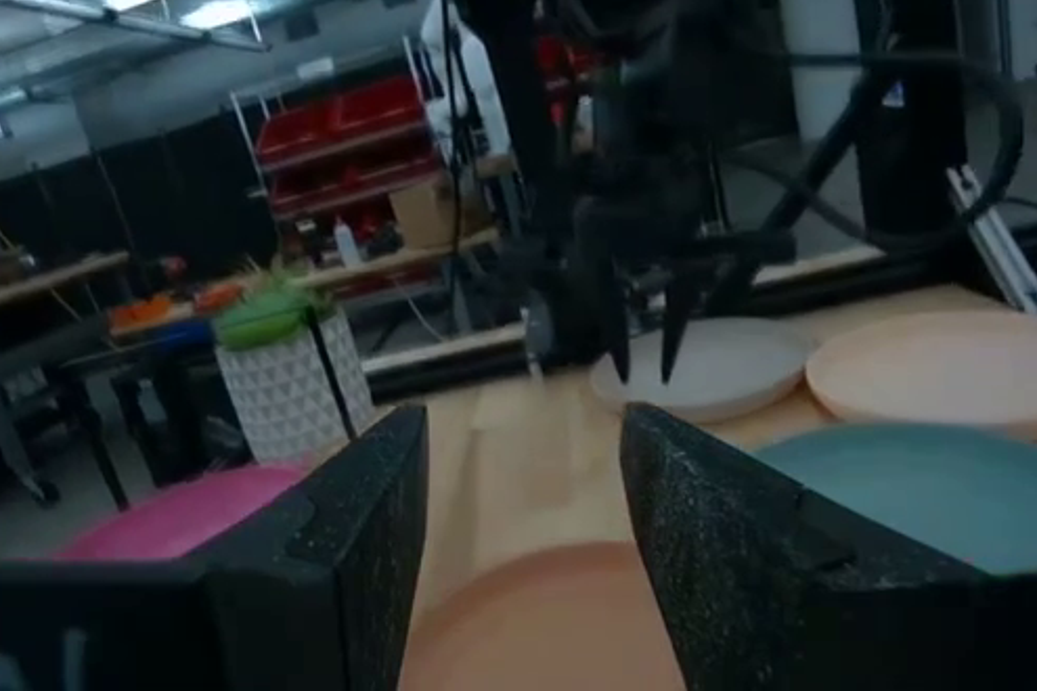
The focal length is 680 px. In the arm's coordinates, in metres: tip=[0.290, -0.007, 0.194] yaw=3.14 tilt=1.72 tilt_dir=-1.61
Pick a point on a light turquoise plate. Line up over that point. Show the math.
Light turquoise plate: at (971, 491)
Where the gripper would land: below the image
Gap right in the image ≈ 0.223 m
Gap up in the image ≈ 0.239 m
Image right, in the arm's axes = (cos(yaw), sin(yaw)) = (cos(3.14), sin(3.14)) = (-1.000, 0.002)
Image up, in the arm's axes = (-sin(yaw), cos(yaw)) = (-0.002, -1.000)
Move = gap right × image right + gap up × image up = 0.223 × (-1.000, 0.002) + 0.239 × (-0.002, -1.000) = (-0.223, -0.239) m
Target = tip + move = (0.290, -0.007) + (-0.223, -0.239) = (0.067, -0.246) m
Length of the move = √((-0.223)² + (-0.239)²) = 0.327 m
Lined up before the move (within 0.02 m)? 0.327 ≥ 0.02, so no
